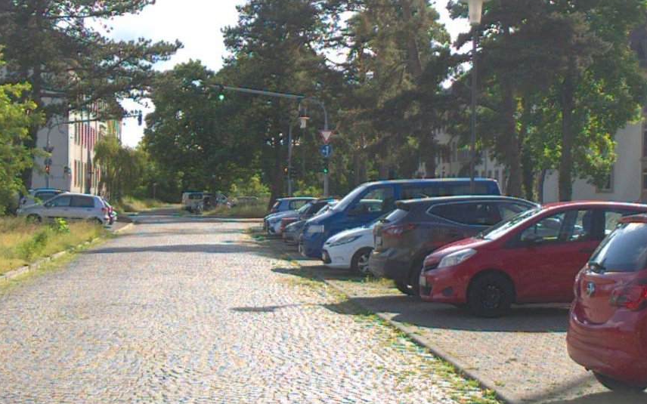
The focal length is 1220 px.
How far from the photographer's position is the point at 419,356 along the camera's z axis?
1236 centimetres

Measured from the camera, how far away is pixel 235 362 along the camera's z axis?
10863 mm

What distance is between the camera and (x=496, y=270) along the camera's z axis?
16390 millimetres

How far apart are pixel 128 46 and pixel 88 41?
2386 millimetres

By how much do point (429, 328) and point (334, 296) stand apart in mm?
5244

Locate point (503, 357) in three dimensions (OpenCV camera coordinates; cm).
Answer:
(178, 147, 1212)

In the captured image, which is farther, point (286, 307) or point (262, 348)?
point (286, 307)

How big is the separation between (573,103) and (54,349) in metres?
54.7

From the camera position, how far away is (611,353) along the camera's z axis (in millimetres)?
9068

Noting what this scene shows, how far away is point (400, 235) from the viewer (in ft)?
62.5

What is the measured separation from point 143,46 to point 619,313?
6367 centimetres

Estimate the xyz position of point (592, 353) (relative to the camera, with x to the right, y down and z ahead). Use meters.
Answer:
(2.05, 1.10, 9.41)

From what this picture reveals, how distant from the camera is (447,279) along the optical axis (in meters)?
16.5

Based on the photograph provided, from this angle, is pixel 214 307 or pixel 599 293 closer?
pixel 599 293

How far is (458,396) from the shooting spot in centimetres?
988

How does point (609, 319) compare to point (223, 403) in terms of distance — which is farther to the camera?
point (609, 319)

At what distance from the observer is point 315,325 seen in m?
14.5

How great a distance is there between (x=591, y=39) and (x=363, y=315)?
38236 mm

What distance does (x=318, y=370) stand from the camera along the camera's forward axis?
10.6 m

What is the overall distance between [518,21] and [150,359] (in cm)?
4540

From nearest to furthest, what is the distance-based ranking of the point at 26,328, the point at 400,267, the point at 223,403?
the point at 223,403 < the point at 26,328 < the point at 400,267

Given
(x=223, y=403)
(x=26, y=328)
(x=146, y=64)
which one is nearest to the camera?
(x=223, y=403)

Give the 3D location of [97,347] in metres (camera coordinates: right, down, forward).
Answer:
(-2.22, 1.36, 11.92)
